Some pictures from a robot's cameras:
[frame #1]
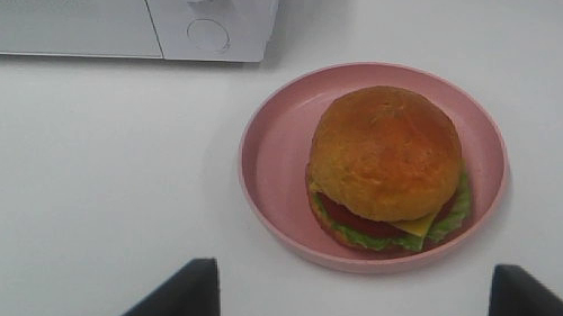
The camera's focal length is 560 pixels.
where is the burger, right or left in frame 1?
right
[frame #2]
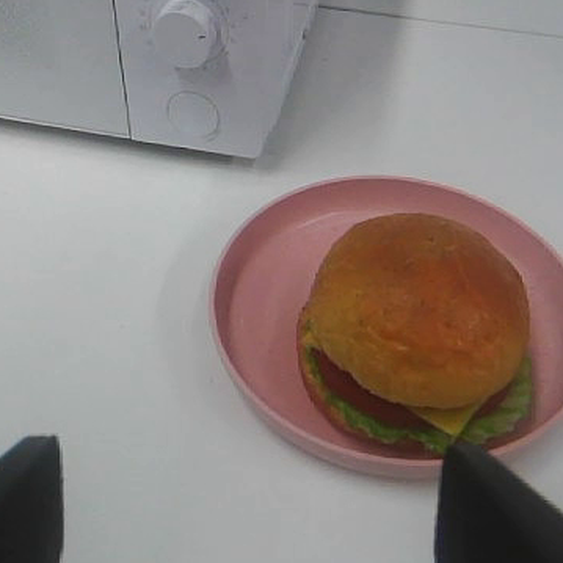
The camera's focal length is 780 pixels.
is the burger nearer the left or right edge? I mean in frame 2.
right
